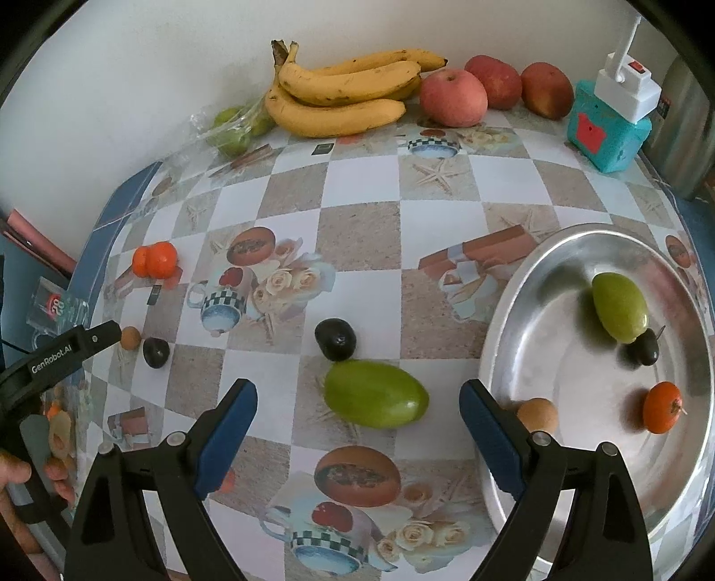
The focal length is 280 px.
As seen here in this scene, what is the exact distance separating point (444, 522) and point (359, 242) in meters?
0.198

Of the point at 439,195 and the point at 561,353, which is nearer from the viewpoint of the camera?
the point at 561,353

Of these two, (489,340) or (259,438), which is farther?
(259,438)

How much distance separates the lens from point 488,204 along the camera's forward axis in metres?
0.188

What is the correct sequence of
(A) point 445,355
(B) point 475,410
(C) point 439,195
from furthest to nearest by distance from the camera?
(C) point 439,195, (A) point 445,355, (B) point 475,410

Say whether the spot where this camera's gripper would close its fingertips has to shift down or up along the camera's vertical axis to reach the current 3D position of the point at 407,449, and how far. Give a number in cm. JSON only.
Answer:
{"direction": "down", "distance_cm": 4.6}

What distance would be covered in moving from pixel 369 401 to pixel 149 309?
0.257 meters

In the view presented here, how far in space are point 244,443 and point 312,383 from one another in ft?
0.223

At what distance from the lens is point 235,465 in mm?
158

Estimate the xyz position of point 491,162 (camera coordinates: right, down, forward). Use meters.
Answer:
(0.123, -0.132, 0.202)

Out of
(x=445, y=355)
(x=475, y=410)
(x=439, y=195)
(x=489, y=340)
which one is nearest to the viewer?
(x=475, y=410)

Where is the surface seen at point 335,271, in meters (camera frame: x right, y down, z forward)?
(-0.015, -0.026, 0.196)

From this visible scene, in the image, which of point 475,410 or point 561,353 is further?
point 561,353

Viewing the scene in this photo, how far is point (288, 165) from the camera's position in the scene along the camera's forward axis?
256 mm

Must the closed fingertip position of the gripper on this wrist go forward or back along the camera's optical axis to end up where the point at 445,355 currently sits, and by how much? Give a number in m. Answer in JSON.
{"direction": "forward", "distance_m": 0.029}

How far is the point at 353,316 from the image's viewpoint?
18.1 centimetres

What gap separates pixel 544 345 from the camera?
0.143 metres

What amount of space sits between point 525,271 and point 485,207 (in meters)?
0.080

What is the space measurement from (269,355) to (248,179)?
203mm

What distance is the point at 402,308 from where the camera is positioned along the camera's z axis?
0.175m

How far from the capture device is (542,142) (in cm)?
20.3

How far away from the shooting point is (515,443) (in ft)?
0.218

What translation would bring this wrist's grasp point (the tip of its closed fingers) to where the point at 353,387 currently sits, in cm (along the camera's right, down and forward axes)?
(-0.3, 0.4, 0.6)

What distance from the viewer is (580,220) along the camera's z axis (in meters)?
0.163

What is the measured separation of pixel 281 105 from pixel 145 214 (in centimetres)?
26.4

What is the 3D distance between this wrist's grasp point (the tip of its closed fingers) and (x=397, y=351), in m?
0.045

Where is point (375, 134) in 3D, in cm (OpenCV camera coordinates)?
(2.0, -18.2, 24.8)
